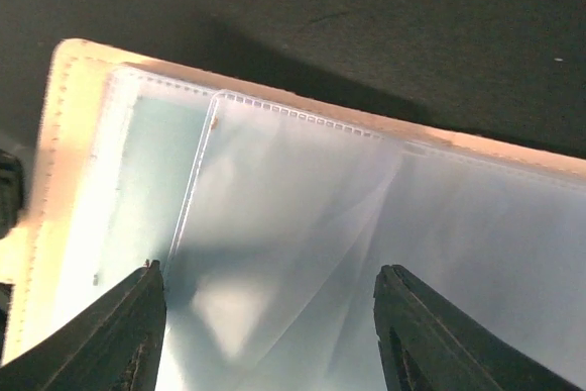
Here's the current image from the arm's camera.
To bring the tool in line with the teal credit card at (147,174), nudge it left.
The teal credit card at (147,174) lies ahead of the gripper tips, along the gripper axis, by 0.5 inches.
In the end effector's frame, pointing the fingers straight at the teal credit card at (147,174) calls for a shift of 1.2 inches left and 0.9 inches up.
